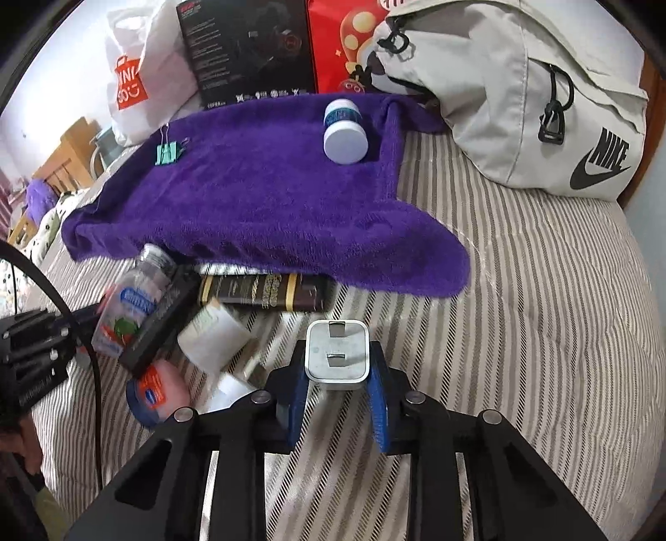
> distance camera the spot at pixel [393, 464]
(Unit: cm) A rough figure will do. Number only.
10
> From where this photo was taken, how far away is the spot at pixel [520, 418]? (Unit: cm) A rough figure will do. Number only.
10
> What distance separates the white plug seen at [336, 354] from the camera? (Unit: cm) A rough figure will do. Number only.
10
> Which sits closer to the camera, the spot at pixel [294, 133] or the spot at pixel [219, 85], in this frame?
spot at pixel [294, 133]
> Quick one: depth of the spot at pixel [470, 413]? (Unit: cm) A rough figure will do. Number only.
11
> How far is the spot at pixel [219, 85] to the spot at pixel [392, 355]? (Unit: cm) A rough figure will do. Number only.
45
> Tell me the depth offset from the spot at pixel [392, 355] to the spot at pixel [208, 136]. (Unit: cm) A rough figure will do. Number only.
14
